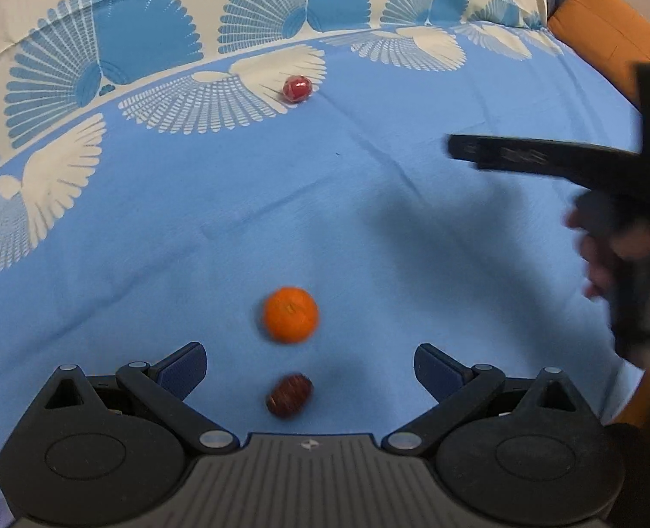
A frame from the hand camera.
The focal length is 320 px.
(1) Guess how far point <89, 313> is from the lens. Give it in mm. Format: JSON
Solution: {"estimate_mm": 202}
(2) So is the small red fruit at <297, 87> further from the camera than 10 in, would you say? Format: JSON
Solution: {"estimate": true}
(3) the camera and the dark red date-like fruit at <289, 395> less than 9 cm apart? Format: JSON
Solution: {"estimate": false}
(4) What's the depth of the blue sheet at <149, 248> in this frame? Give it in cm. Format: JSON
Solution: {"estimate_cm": 23.1}
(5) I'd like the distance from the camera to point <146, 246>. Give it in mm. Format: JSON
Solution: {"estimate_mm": 232}
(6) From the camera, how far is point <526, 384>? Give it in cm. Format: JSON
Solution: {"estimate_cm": 8.2}
